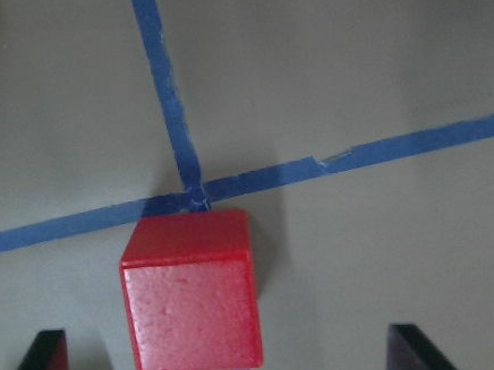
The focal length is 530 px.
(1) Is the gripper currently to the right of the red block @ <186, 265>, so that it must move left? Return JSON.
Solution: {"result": true}
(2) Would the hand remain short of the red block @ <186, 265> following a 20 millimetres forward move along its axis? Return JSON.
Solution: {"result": true}
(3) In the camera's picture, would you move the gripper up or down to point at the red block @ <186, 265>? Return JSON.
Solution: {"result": "up"}
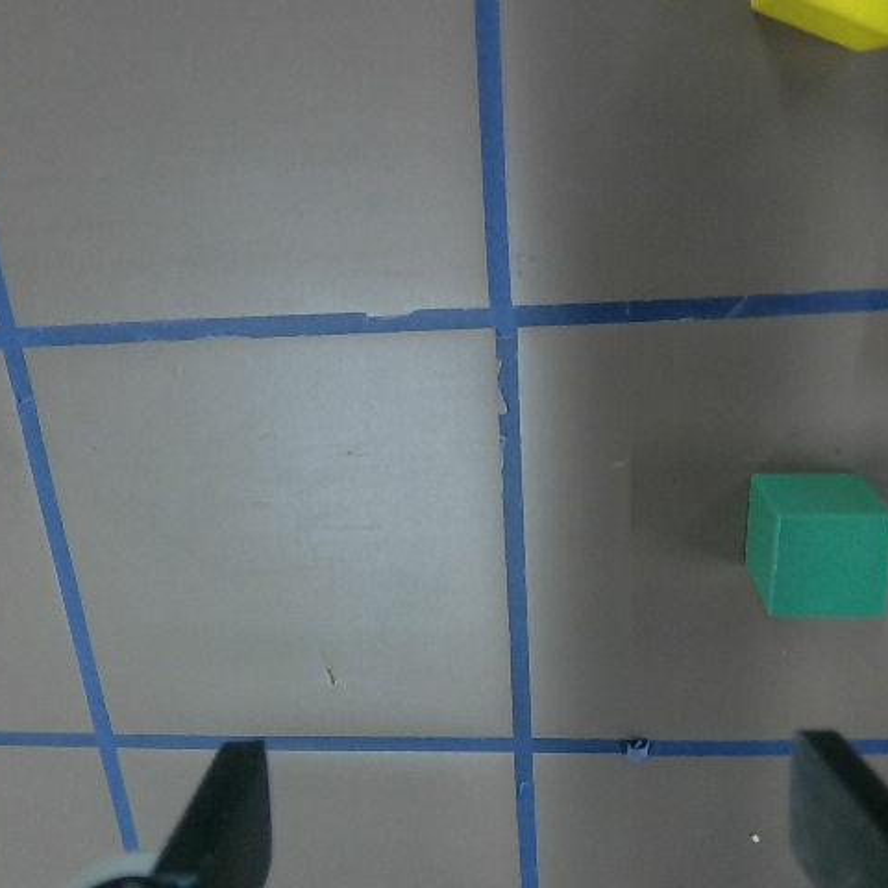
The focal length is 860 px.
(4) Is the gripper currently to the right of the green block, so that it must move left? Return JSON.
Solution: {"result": false}
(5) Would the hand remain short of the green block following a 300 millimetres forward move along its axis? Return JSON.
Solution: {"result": false}
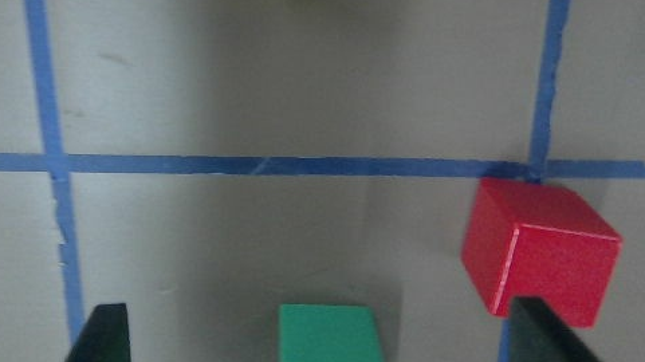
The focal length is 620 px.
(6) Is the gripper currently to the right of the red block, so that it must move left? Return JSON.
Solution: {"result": false}
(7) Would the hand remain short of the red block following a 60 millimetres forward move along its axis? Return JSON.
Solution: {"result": true}
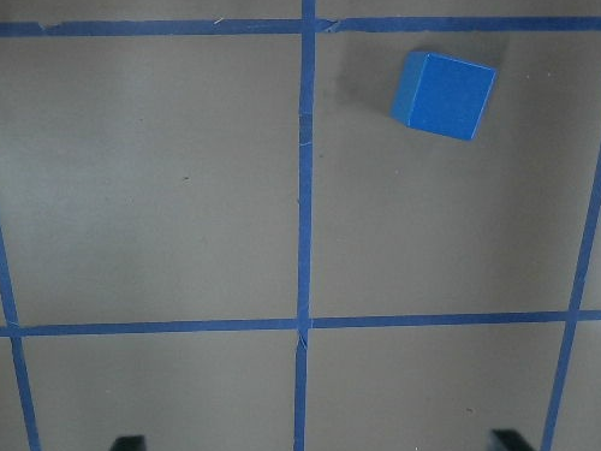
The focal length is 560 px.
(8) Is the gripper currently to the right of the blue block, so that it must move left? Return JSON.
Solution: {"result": false}
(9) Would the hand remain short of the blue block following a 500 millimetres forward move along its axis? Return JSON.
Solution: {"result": false}
